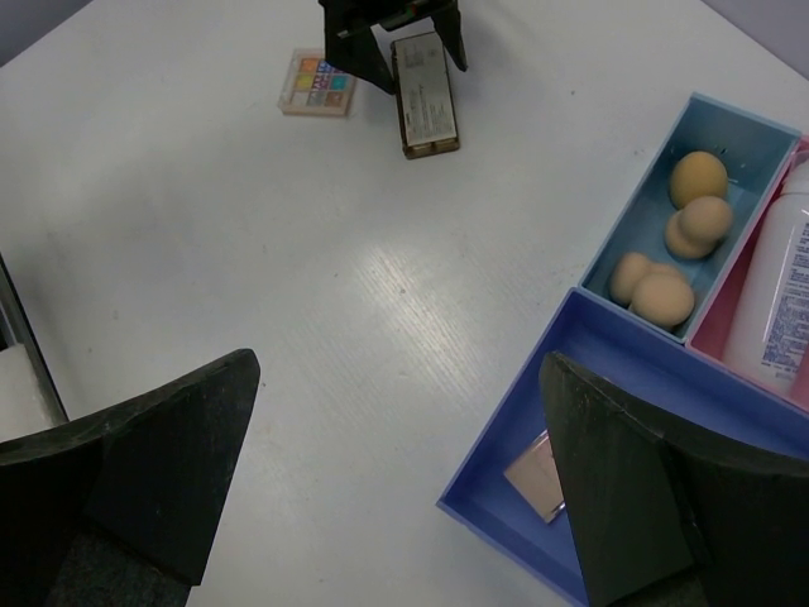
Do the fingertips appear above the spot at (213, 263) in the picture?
No.

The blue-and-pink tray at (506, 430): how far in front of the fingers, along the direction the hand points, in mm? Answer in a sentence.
In the gripper's forward direction, the gap from the tips to the blue-and-pink tray at (506, 430) measures 86 mm.

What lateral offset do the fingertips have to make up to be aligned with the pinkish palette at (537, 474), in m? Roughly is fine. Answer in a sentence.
The sideways correction needed to align the end effector with the pinkish palette at (537, 474) is 0.09 m to the right.

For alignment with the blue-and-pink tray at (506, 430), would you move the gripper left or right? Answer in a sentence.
Relative to my fingers, the blue-and-pink tray at (506, 430) is on my right.

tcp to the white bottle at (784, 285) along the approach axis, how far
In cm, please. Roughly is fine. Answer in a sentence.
The approach-axis offset between the TCP and the white bottle at (784, 285) is 13 cm.

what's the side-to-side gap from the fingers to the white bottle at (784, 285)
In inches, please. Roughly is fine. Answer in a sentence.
Laterally, the white bottle at (784, 285) lies away from the gripper tips by 9 in to the right.

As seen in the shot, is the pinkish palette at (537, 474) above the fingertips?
No.

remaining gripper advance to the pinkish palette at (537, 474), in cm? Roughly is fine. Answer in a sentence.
Projected onto the approach axis, the distance from the fingertips to the pinkish palette at (537, 474) comes to 5 cm.

